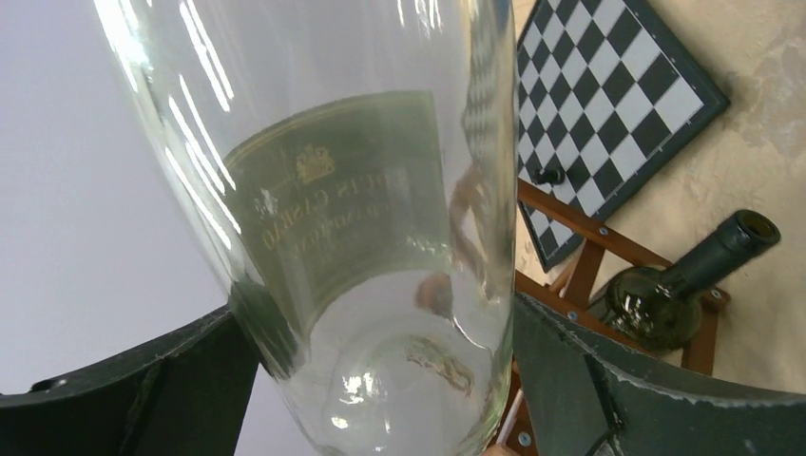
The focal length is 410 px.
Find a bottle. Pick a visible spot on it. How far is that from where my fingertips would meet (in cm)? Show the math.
Where the fingertips would meet: at (387, 299), depth ≈ 14.8 cm
Bottle: at (644, 304), depth ≈ 31.8 cm
Ahead = object depth − fingertip depth = 31.8 − 14.8 = 17.0 cm
Right of the fingertips ≈ 19.3 cm
Down from the fingertips ≈ 3.3 cm
Distance = √(ahead² + right² + down²) = √(17.0² + 19.3² + 3.3²) = 25.9 cm
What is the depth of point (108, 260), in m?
0.451
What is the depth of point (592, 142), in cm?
47.4
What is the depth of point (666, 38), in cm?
37.0
